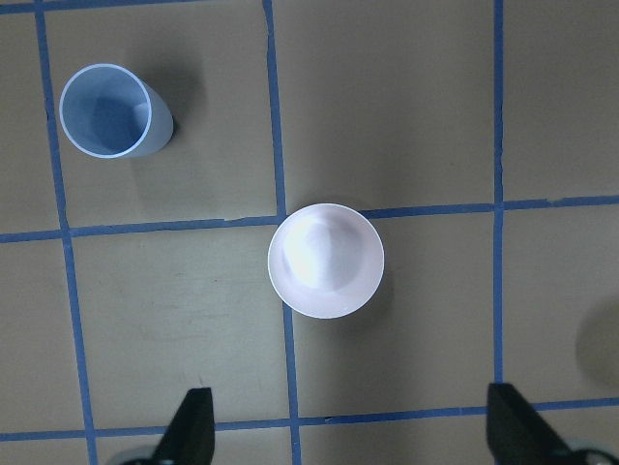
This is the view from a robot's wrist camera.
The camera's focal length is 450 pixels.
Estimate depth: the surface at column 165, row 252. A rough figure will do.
50 cm

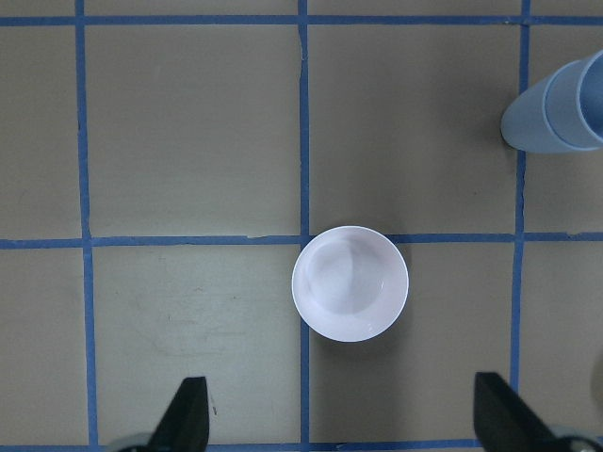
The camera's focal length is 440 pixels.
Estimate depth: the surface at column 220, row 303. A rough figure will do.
48 cm

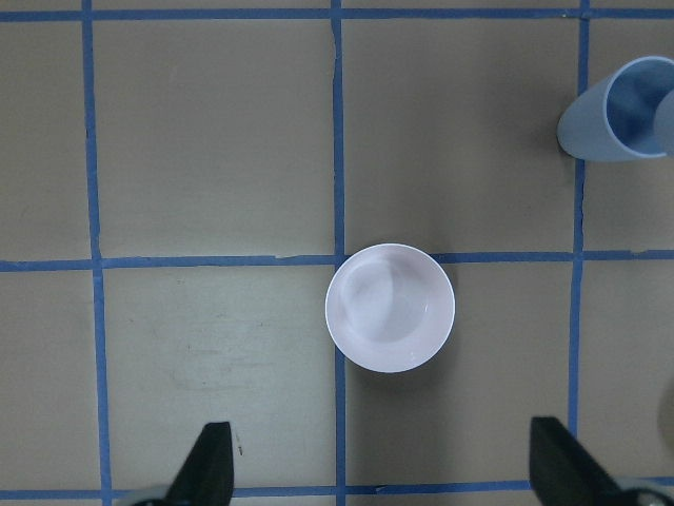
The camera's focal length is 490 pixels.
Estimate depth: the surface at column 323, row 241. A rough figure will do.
48 cm

